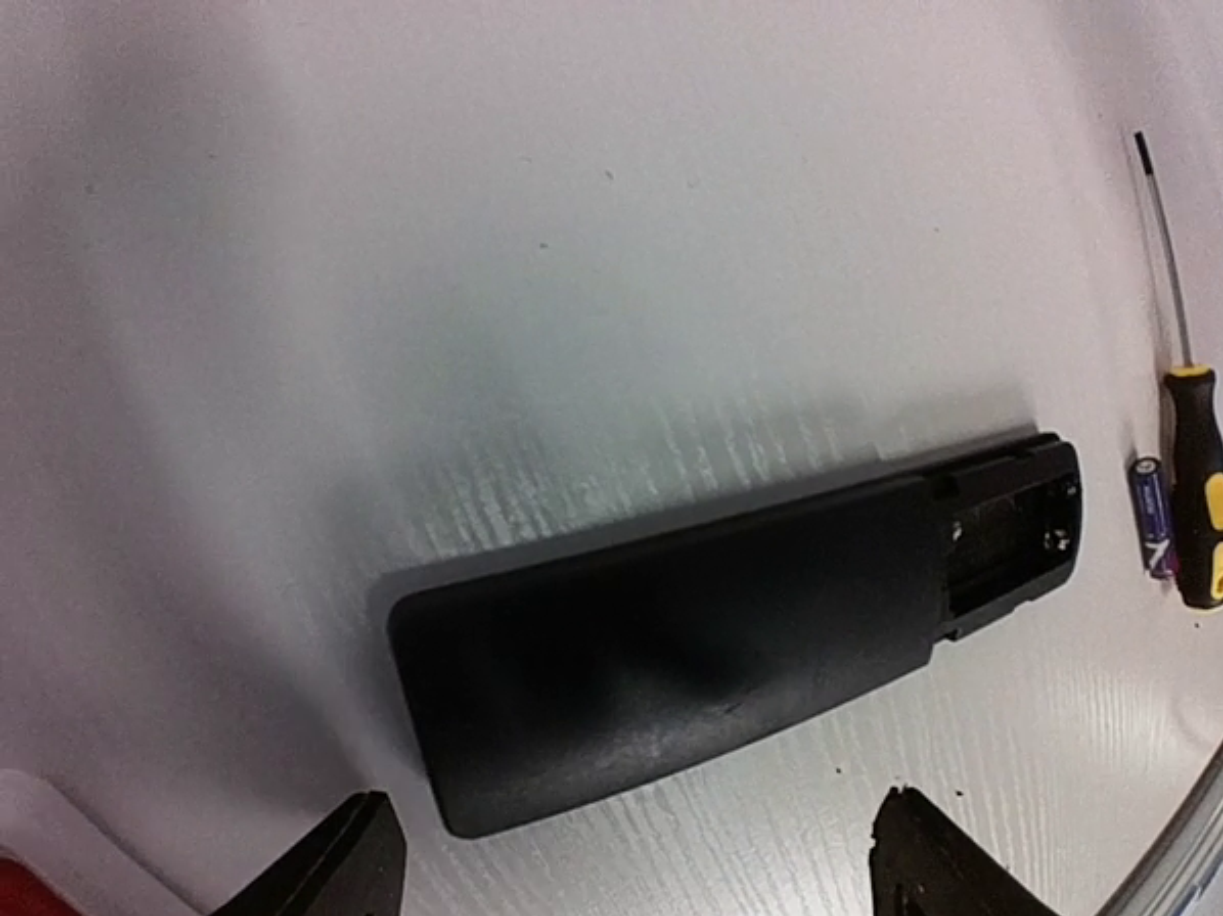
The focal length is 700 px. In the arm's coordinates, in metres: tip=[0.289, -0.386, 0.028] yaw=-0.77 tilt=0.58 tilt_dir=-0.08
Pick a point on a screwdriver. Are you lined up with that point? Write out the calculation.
Screwdriver: at (1207, 522)
Spot straight below the gripper: (609, 811)
Error right in the image: about 0.197 m
Error up in the image: about 0.032 m
Image right, in the arm's axes = (cos(yaw), sin(yaw)) = (cos(-0.77), sin(-0.77)) = (0.718, -0.696)
Image up, in the arm's axes = (-sin(yaw), cos(yaw)) = (0.696, 0.718)
Move = error right * image right + error up * image up = 0.197 * (0.718, -0.696) + 0.032 * (0.696, 0.718) = (0.164, -0.114) m
New position = tip + move = (0.289, -0.386) + (0.164, -0.114) = (0.453, -0.500) m
Distance to move = sqrt(0.164^2 + (-0.114)^2) = 0.200 m
Lined up (within 0.02 m)? 0.200 >= 0.02, so no
